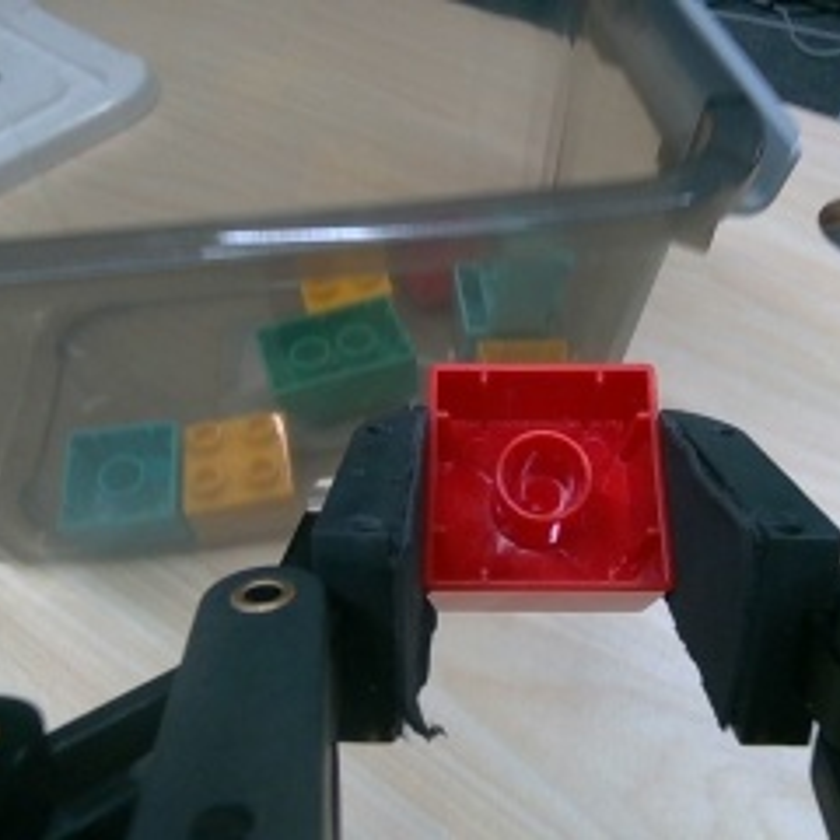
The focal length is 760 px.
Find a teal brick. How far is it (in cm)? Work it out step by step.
Location: (337, 355)
Edges: (269, 383), (412, 347)
Apparent size = sqrt((412 - 269)^2 + (383 - 347)^2) = 147 px
Real size ≈ 3.4 cm
Depth = focal length * real size / apparent size = 760 * 3.4 / 147 = 17.6 cm
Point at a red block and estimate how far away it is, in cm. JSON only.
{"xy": [544, 540], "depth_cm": 9.6}
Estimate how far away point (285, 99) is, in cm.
26.8
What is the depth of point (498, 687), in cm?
21.3
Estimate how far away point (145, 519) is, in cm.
21.7
